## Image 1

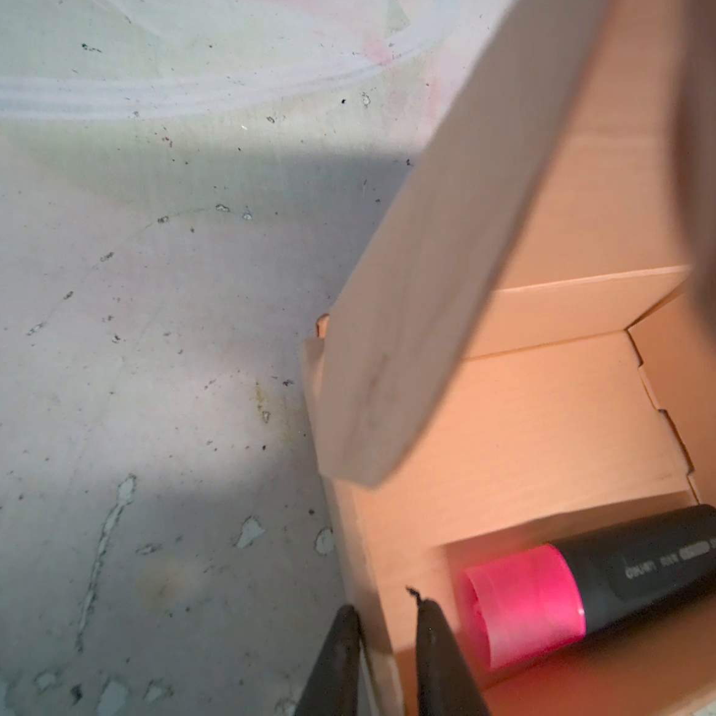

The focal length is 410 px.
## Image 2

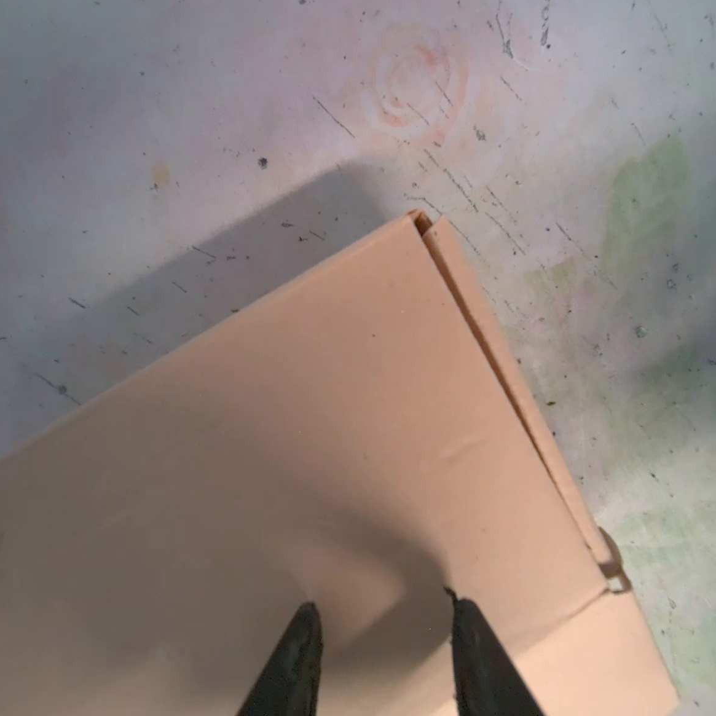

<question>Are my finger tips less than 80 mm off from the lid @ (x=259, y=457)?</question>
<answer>yes</answer>
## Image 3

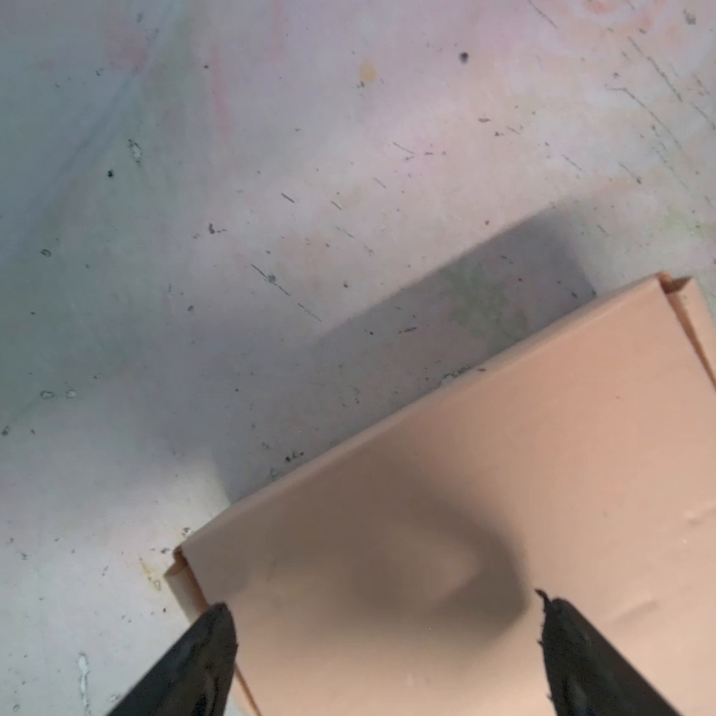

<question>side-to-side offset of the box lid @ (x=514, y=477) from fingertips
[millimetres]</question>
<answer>right 30 mm</answer>
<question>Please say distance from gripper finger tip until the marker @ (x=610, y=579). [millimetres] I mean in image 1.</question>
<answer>76 mm</answer>
